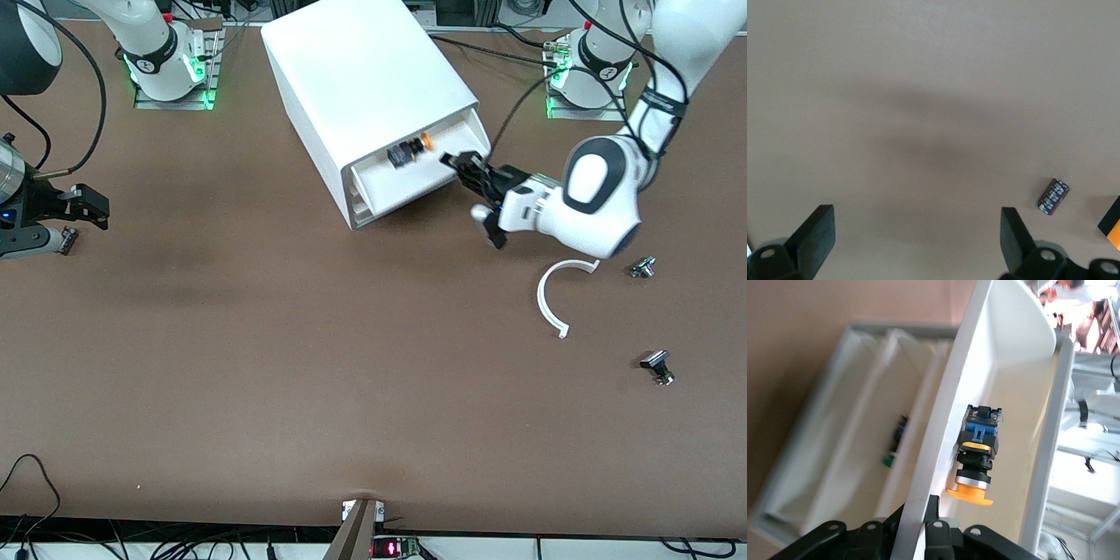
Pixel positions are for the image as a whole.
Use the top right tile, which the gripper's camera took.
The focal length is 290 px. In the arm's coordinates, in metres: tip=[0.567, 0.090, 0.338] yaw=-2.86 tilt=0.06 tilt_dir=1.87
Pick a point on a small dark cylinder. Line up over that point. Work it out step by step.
Small dark cylinder: pixel (1053, 196)
Going straight down, the gripper lands at: (930, 111)
Error right in the picture ≈ 0.216 m
Error up in the picture ≈ -0.153 m
Picture right, in the arm's axes = (cos(yaw), sin(yaw)) = (cos(-2.86), sin(-2.86)) = (-0.961, -0.278)
Picture up, in the arm's axes = (-sin(yaw), cos(yaw)) = (0.278, -0.961)
Move = error right × picture right + error up × picture up = 0.216 × (-0.961, -0.278) + (-0.153) × (0.278, -0.961) = (-0.250, 0.087) m
Goal = tip + move = (0.567, 0.090) + (-0.250, 0.087) = (0.317, 0.177) m
Distance to move = √((-0.250)² + 0.087²) = 0.265 m
Lined up already (within 0.02 m)? 0.265 ≥ 0.02, so no
